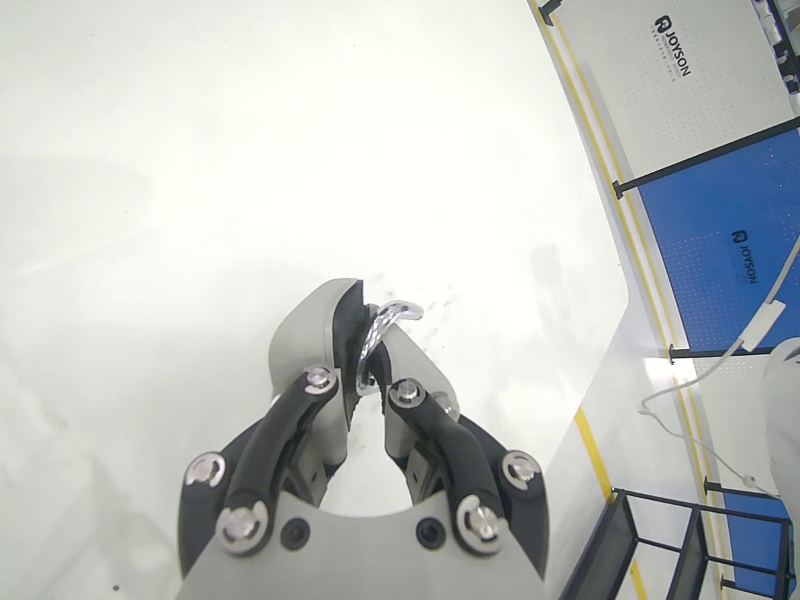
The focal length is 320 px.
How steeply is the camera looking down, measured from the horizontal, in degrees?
49°

